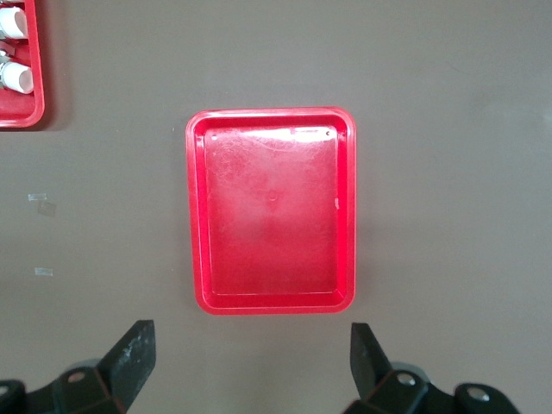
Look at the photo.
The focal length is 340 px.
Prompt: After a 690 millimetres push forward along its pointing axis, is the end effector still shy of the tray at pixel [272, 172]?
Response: Nope

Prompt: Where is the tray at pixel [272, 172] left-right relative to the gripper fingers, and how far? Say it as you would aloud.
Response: Right six millimetres

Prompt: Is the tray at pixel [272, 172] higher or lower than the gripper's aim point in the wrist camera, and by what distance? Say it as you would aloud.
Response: Up seventy-four millimetres

